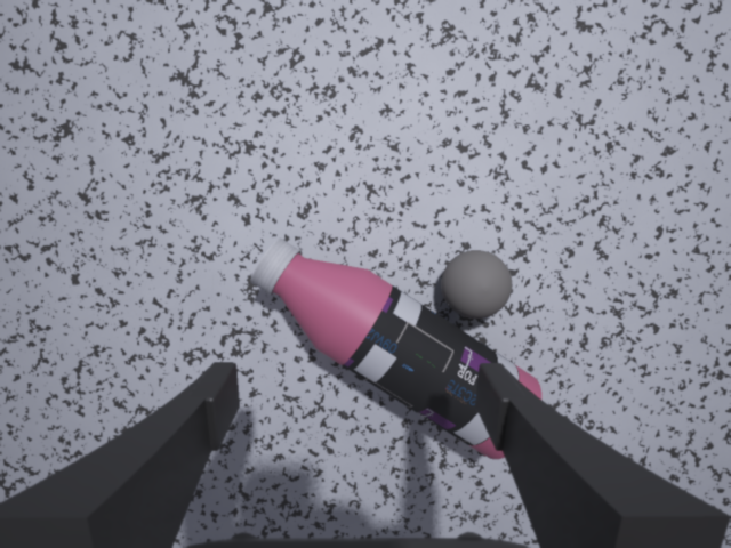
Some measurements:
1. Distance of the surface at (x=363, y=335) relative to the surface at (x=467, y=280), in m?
0.06
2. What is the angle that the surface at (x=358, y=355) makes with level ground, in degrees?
26
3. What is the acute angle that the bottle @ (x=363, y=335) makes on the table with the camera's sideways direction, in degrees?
33
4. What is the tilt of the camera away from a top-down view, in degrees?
6
